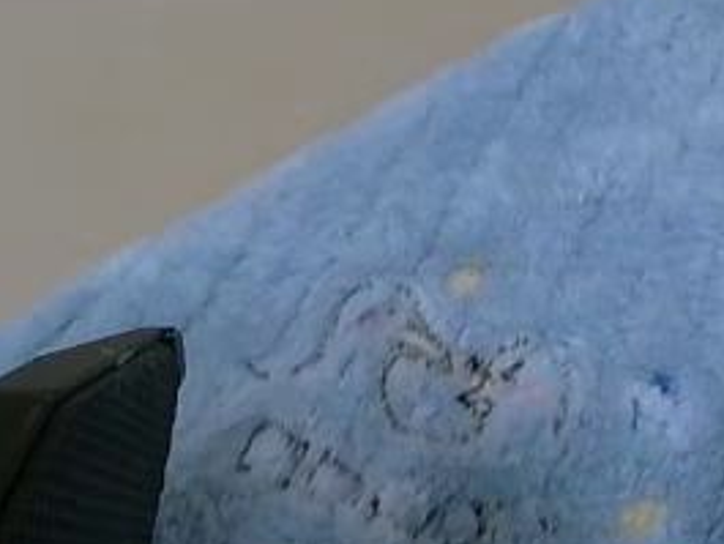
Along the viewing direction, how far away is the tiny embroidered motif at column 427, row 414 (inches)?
5.6
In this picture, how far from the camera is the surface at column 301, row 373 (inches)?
5.7
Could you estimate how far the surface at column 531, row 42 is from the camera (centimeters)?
21.2
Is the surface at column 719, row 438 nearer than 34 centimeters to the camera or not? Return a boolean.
true
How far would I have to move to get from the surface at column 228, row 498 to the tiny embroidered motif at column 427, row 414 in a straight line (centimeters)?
2.9
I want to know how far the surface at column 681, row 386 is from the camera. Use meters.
0.150
